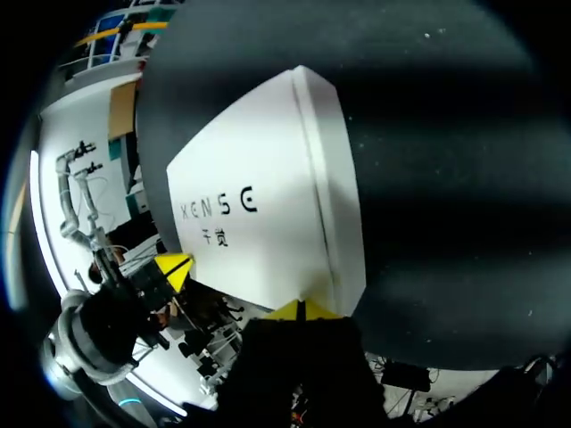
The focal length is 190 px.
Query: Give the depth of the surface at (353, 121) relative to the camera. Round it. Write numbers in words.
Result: ten centimetres
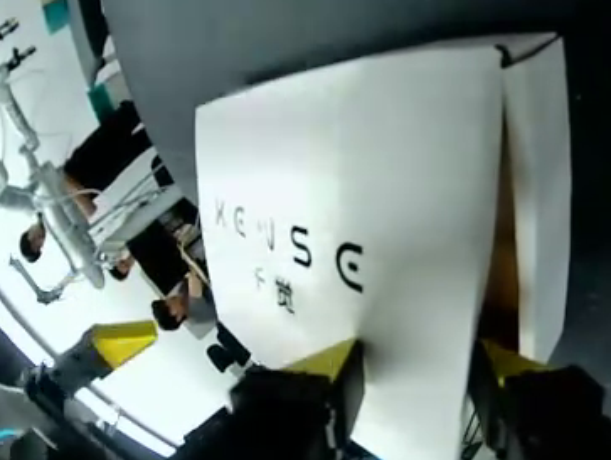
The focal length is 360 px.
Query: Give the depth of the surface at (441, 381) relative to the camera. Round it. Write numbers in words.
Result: nine centimetres
